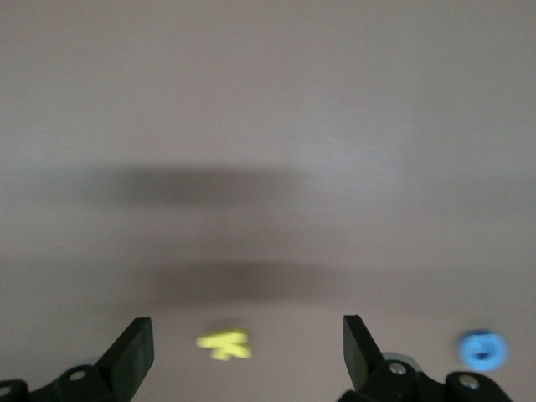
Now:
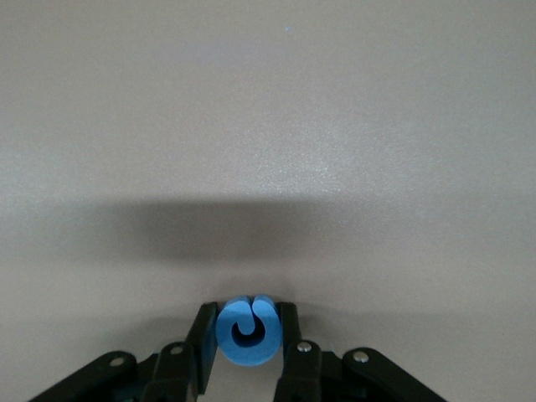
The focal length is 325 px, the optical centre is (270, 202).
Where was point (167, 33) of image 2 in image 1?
[471, 170]
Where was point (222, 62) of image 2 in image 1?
[503, 188]
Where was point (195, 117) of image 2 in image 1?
[484, 222]
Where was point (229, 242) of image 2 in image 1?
[498, 295]
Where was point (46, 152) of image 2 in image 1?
[392, 240]
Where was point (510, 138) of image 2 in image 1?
out of view
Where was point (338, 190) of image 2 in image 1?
out of view
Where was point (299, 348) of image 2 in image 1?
on the gripper
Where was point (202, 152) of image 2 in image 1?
[487, 242]
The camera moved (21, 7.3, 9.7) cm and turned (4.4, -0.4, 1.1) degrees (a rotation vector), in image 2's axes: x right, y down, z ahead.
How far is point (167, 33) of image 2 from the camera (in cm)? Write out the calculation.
In image 1: (471, 170)
Lens distortion: small
Corrected for the turn = (471, 170) rotated by (-4.4, 0.4, -1.1) degrees = (473, 191)
Shift in x = 473 - 167 = 306 px
Pixels from centre = 473 - 270 = 203 px
Depth = (focal length * move right - pixels from centre * move ahead) / shift = (325 * 21 - 203 * 9.7) / 306 = (6825 - 1969.1) / 306 = 4855.9 / 306 = 15.9 cm
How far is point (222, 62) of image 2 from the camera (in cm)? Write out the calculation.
In image 1: (503, 188)
Lens distortion: small
Corrected for the turn = (503, 188) rotated by (-4.4, 0.4, -1.1) degrees = (506, 208)
Shift in x = 506 - 222 = 284 px
Pixels from centre = 506 - 270 = 236 px
Depth = (focal length * move right - pixels from centre * move ahead) / shift = (325 * 21 - 236 * 9.7) / 284 = (6825 - 2289.2) / 284 = 4535.8 / 284 = 16.0 cm
